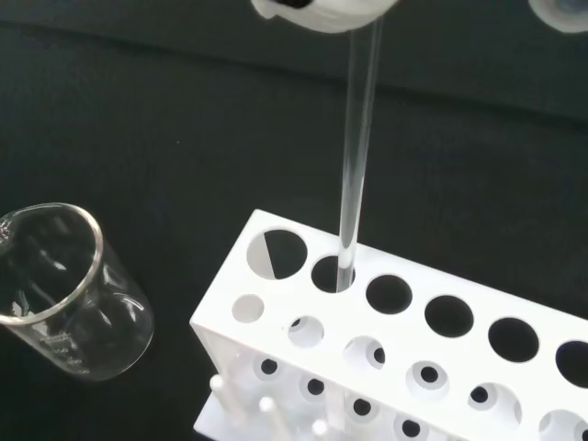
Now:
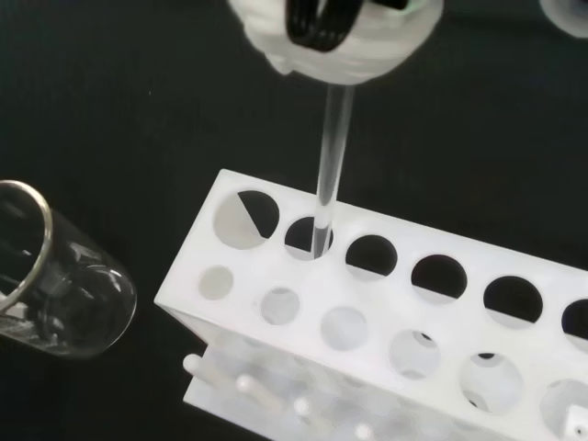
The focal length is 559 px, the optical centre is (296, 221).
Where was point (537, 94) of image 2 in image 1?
[525, 171]
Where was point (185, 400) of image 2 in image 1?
[195, 427]
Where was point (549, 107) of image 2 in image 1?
[536, 183]
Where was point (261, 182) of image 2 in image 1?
[290, 223]
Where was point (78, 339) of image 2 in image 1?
[99, 362]
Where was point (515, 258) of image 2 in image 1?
[515, 302]
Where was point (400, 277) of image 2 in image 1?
[414, 312]
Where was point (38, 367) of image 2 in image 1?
[52, 390]
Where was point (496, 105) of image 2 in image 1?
[490, 178]
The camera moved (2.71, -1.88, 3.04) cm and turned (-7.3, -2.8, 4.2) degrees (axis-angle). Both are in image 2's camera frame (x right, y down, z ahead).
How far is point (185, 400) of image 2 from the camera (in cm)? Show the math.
In image 1: (195, 427)
Lens distortion: small
Without the rotation = (195, 427) rotated by (7.3, 2.8, -4.2) degrees = (238, 354)
Parallax in x = 238 - 185 = 53 px
Pixels from centre = 238 - 296 = -58 px
Depth = (focal length * move right - pixels from centre * move ahead) / parallax = (559 * 2.71 - (-58) * 3.04) / 53 = (1514.89 - (-176.32)) / 53 = 1691.21 / 53 = 31.9 cm
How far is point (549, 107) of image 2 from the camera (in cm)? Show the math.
In image 1: (536, 183)
Lens distortion: small
Without the rotation = (536, 183) rotated by (7.3, 2.8, -4.2) degrees = (568, 89)
Parallax in x = 568 - 549 = 19 px
Pixels from centre = 568 - 296 = 272 px
Depth = (focal length * move right - pixels from centre * move ahead) / parallax = (559 * 2.71 - 272 * 3.04) / 19 = (1514.89 - 826.88) / 19 = 688.01 / 19 = 36.2 cm
